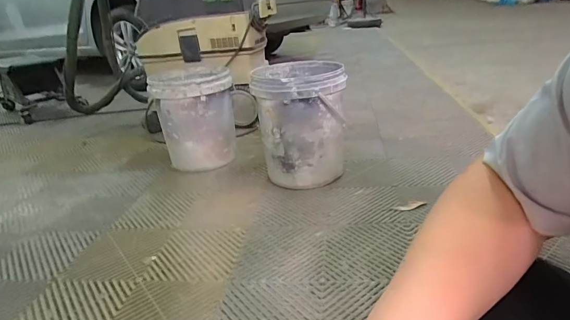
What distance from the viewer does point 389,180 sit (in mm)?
1116

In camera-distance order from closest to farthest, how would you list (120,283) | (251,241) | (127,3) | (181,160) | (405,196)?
(120,283) → (251,241) → (405,196) → (181,160) → (127,3)

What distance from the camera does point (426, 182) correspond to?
109.5 cm

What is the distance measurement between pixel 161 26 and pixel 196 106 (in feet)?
1.555

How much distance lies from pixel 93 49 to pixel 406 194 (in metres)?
2.276

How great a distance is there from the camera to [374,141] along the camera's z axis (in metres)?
1.421

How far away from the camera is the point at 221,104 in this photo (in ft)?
4.197

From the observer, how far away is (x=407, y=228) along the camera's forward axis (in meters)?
0.896

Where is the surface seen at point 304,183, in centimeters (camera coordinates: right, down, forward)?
(6.1, 7.3, 113.4)

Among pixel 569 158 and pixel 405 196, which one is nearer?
pixel 569 158

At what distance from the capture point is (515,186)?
0.311 metres

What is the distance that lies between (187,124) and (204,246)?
47.4cm

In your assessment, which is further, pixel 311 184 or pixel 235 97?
pixel 235 97

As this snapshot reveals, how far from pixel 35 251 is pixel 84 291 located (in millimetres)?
269

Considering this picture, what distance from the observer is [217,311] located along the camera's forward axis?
72.1 centimetres

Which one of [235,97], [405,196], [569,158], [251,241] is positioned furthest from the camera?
[235,97]

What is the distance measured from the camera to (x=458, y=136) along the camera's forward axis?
1351mm

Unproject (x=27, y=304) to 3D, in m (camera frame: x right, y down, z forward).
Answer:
(-0.524, 0.295, 0.786)

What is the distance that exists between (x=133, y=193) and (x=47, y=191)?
0.388 metres

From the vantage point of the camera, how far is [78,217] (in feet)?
3.561

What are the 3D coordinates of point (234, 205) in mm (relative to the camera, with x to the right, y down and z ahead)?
(-147, 133, 1102)

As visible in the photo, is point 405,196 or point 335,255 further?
point 405,196

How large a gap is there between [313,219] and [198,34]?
91.2 cm
